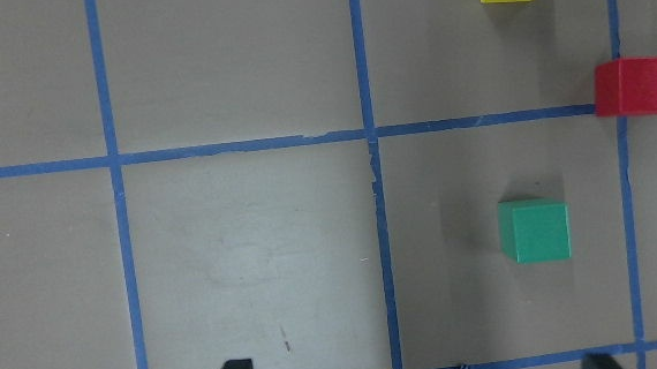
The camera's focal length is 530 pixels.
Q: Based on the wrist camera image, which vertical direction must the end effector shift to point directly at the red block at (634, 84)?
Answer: up
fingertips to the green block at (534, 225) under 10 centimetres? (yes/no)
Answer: no
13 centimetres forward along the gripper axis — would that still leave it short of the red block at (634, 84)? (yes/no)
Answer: yes
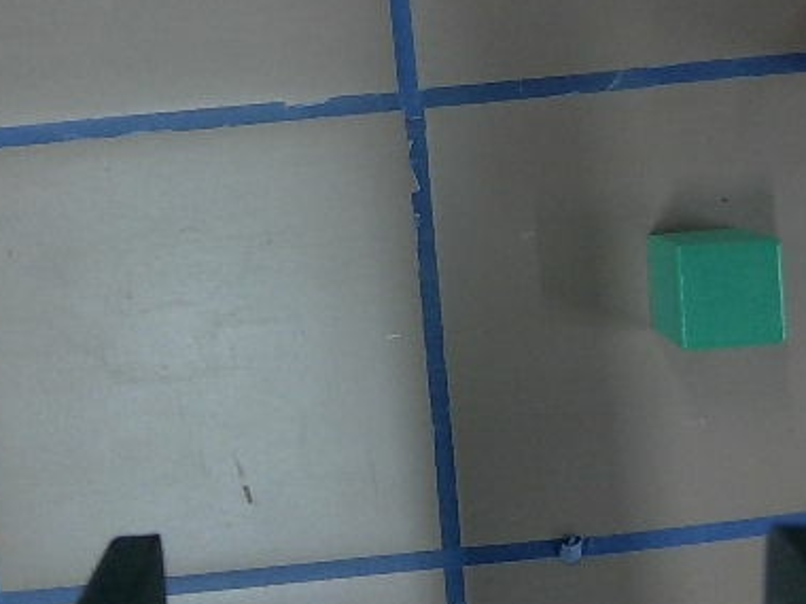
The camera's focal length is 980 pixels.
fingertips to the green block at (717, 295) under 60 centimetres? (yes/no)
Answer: yes
